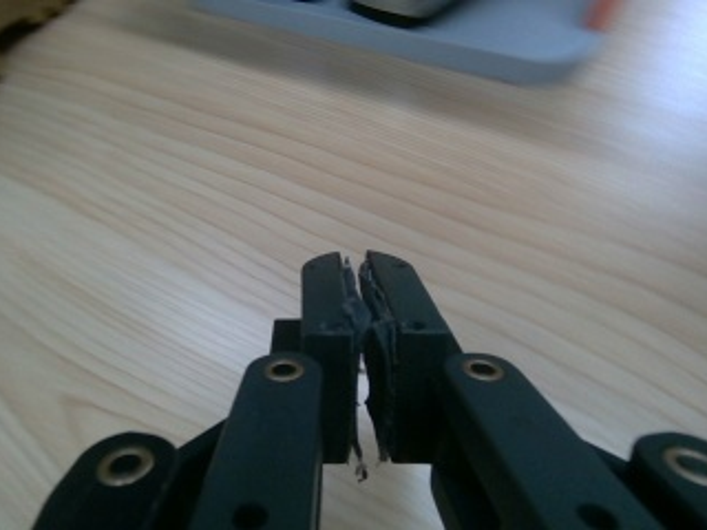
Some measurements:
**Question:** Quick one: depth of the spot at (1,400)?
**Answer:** 14.2 cm

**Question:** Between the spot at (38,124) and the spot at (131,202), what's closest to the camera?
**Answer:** the spot at (131,202)

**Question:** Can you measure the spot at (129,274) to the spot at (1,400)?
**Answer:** 5.6 cm

